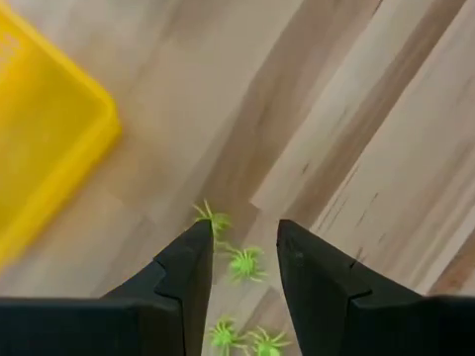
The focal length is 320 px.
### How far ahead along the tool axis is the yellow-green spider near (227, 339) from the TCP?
8 centimetres.

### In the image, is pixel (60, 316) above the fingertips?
No.

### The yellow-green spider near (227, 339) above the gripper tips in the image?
No.

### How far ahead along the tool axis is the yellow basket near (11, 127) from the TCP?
13 centimetres.

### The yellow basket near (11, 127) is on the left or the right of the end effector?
Left.

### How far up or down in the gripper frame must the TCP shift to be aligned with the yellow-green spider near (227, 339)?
Down 13 centimetres.

